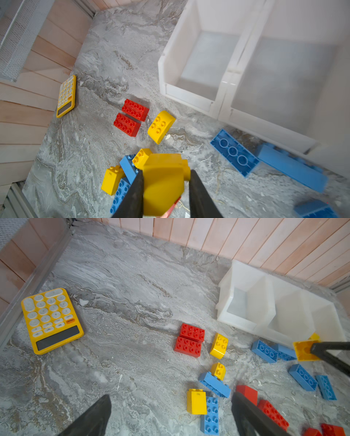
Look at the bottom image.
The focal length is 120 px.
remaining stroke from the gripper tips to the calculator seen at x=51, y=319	7 inches.
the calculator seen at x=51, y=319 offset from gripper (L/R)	Left 10 inches.
